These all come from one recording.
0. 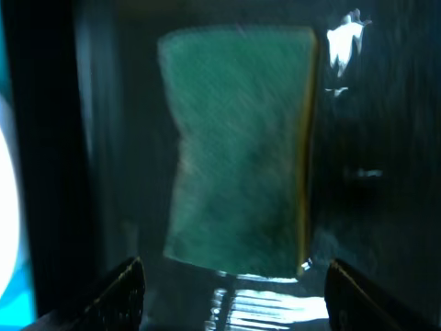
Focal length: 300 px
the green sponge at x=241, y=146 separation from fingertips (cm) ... 4.4
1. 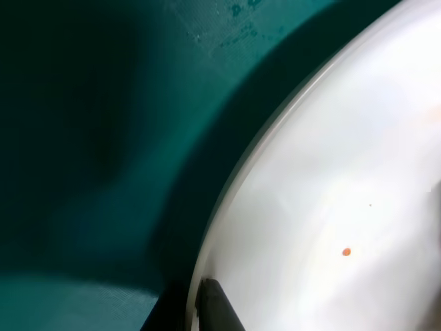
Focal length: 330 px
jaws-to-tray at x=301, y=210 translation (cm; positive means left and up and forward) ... -3.2, 2.4, 0.8
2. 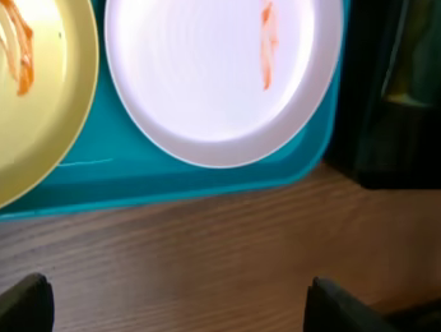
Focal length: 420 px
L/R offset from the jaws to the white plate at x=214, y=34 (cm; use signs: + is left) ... -2.5
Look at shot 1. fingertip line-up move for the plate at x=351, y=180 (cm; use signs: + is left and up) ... -4.6, 3.2
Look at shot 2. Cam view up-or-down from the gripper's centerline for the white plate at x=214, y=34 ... up
